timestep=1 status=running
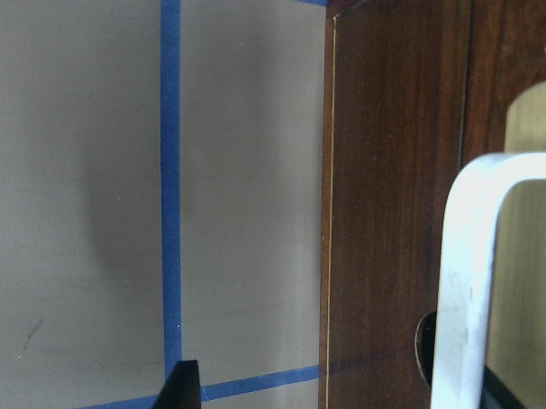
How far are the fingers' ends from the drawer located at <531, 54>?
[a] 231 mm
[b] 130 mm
b
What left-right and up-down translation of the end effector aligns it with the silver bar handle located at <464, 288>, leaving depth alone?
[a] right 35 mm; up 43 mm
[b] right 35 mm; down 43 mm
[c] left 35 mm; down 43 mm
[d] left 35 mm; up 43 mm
a
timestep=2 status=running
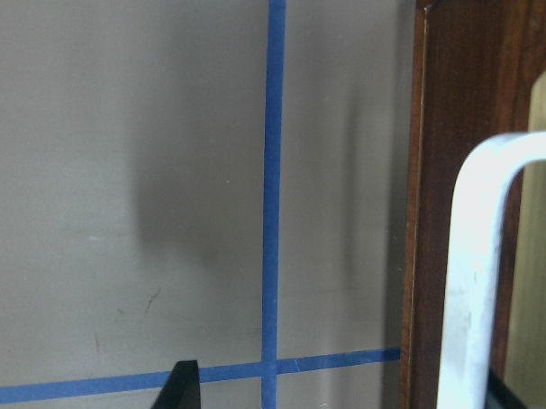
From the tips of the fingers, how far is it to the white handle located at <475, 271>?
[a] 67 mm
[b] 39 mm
a
